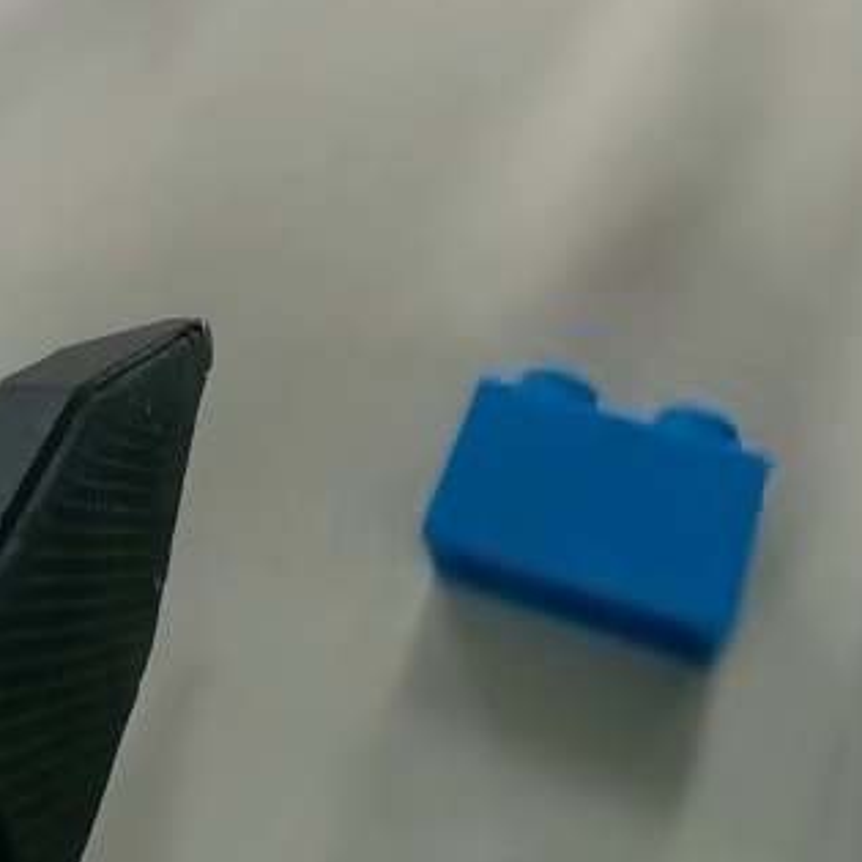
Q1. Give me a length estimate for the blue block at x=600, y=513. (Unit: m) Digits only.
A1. 0.033

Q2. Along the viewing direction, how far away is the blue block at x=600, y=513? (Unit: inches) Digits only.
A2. 4.4

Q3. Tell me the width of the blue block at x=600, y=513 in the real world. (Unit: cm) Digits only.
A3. 2.2

